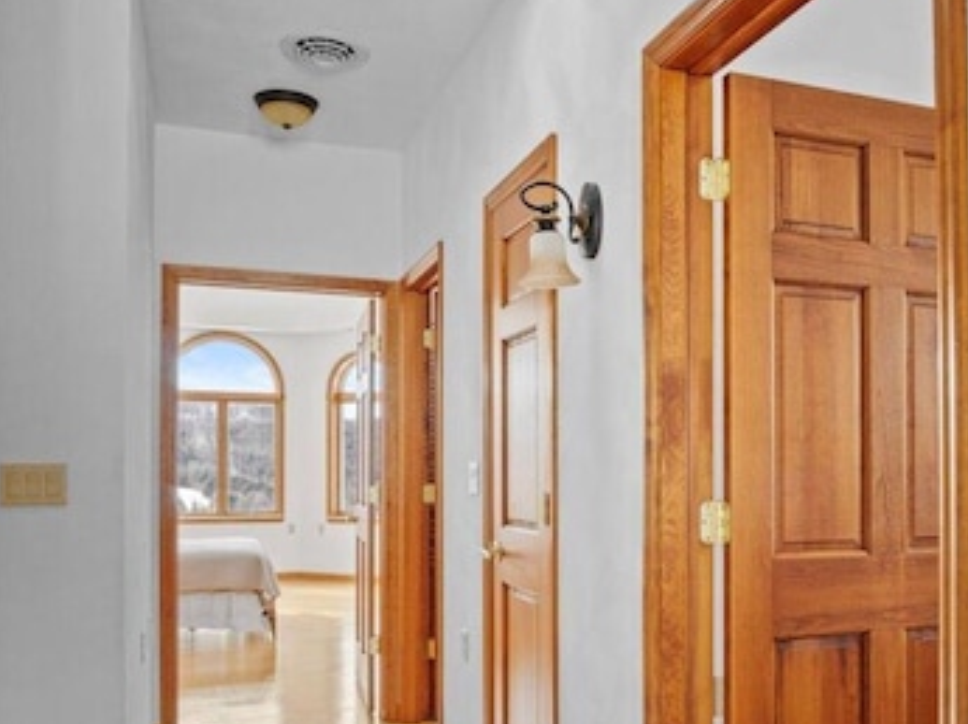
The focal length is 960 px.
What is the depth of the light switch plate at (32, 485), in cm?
269.5
